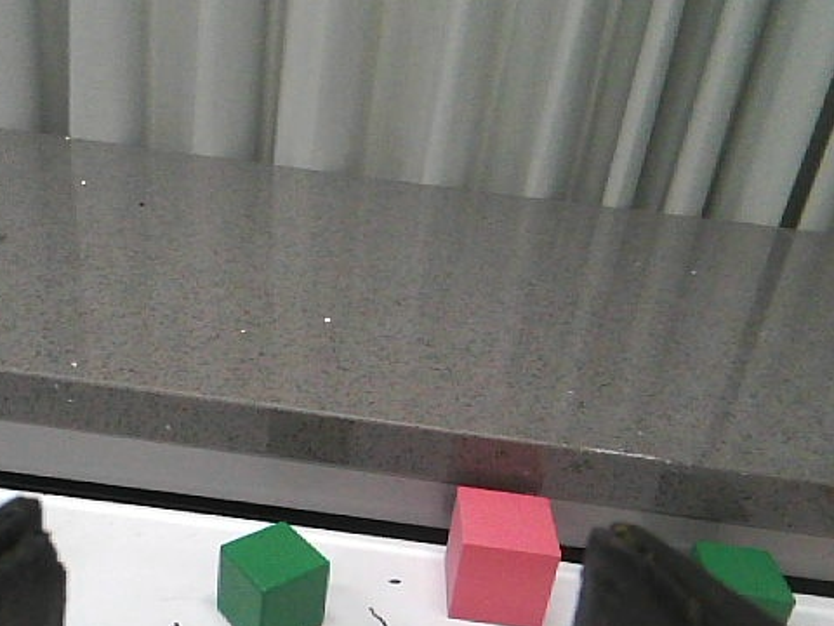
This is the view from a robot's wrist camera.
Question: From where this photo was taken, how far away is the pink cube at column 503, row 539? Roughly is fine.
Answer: roughly 52 cm

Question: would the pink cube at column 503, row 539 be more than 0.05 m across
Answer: yes

